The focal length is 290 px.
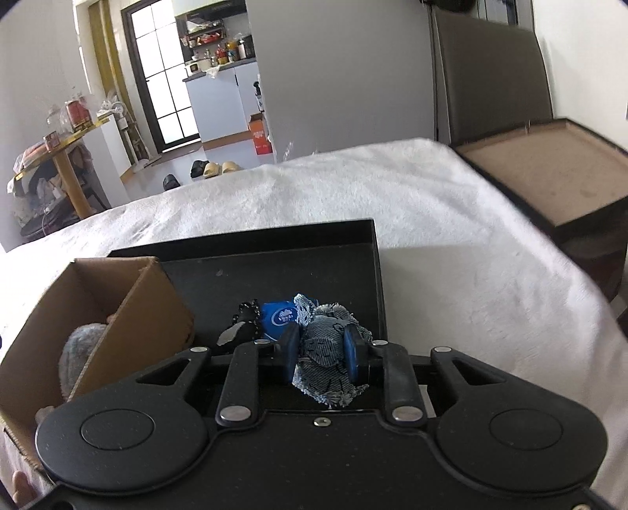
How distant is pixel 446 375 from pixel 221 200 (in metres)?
0.50

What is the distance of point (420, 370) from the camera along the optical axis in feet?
0.28

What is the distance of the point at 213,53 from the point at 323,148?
5.807ft

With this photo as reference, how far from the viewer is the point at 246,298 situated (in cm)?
28.5

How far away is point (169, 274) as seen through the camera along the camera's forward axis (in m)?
0.34

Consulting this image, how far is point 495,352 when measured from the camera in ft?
0.61

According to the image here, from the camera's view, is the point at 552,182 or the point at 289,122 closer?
the point at 552,182

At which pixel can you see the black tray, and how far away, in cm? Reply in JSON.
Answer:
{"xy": [275, 271], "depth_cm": 30.9}

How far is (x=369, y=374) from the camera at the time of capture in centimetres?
8.8

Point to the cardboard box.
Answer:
(130, 290)

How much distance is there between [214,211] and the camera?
1.536 ft

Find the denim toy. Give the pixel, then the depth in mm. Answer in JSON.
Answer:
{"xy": [328, 367], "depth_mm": 117}

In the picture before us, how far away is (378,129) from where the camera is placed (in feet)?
4.52

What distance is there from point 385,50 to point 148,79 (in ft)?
7.98

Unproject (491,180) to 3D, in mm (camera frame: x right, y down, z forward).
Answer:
(254, -118, 378)

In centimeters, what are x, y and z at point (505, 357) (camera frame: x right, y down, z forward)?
(13.8, 7.5, 18.1)

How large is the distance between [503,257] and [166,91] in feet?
10.31

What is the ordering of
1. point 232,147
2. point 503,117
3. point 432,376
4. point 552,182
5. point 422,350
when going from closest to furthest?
point 432,376
point 422,350
point 552,182
point 503,117
point 232,147

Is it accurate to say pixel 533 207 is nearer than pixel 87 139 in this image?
Yes

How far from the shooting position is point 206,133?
7.405 feet
